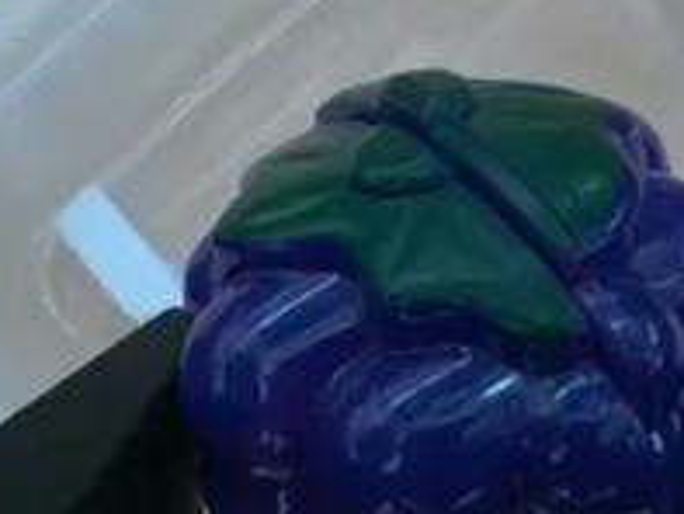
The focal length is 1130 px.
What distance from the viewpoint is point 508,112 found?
0.09 meters

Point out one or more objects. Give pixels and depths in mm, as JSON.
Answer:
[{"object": "bumpy purple berry", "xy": [466, 425], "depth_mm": 73}]

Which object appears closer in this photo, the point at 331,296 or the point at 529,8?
the point at 331,296

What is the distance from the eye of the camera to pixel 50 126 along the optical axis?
9.07 inches

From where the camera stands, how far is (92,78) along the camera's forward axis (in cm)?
23.2

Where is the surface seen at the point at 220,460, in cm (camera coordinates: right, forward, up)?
(-0.9, 8.3, -1.5)

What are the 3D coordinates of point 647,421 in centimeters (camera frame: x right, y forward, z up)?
(2.1, 7.6, -1.1)

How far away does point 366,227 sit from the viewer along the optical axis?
8.2cm

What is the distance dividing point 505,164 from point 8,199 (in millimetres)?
165

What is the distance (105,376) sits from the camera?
0.297 feet

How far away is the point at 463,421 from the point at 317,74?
16.6 cm

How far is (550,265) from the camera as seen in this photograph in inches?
3.11

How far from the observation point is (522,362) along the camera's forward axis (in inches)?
2.97

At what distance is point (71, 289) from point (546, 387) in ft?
0.54

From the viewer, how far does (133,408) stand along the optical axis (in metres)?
0.08

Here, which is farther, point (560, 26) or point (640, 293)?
point (560, 26)
